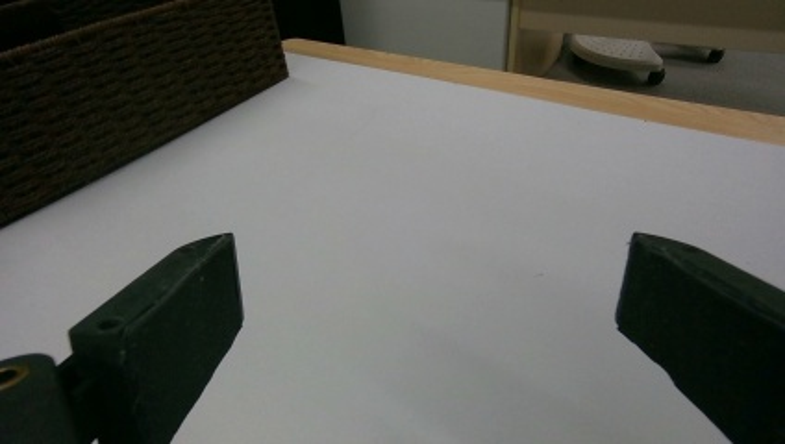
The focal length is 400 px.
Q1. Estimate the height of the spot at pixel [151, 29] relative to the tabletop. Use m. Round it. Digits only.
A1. 0.11

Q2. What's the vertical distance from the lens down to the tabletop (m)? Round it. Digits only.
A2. 0.20

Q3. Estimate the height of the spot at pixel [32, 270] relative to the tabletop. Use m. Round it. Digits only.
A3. 0.00

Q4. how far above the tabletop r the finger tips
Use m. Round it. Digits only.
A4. 0.12

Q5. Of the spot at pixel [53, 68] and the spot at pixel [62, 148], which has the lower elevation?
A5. spot at pixel [62, 148]

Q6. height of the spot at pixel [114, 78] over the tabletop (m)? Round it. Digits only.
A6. 0.08

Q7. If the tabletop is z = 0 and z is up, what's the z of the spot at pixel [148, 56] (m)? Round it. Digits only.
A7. 0.09

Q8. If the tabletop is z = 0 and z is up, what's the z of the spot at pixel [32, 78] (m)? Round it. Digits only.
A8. 0.10

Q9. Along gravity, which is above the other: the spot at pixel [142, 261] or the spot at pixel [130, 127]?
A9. spot at pixel [130, 127]

